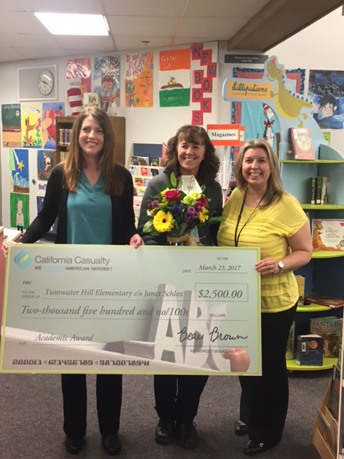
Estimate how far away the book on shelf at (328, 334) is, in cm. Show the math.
Edge pixels: (326, 316), (326, 357)
Physical span: about 30.0 cm
Span in pixels = 357 - 316 = 41 px
Focal length: about 430 px
Depth = focal length * physical span / span in pixels = 430 * 30.0 / 41 = 314.6 cm
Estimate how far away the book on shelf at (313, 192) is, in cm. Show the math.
Edge pixels: (313, 177), (313, 204)
Physical span: about 19.9 cm
Span in pixels = 204 - 177 = 27 px
Depth = focal length * physical span / span in pixels = 430 * 19.9 / 27 = 316.9 cm
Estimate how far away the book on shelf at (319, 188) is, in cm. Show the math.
Edge pixels: (319, 176), (317, 204)
Physical span: about 20.2 cm
Span in pixels = sqrt((319 - 317)^2 + (204 - 176)^2) = 28 px
Depth = focal length * physical span / span in pixels = 430 * 20.2 / 28 = 310.2 cm
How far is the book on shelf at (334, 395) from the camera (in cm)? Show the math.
Edge pixels: (335, 365), (333, 416)
Physical span: about 24.4 cm
Span in pixels = sqrt((335 - 333)^2 + (416 - 365)^2) = 51 px
Depth = focal length * physical span / span in pixels = 430 * 24.4 / 51 = 205.7 cm
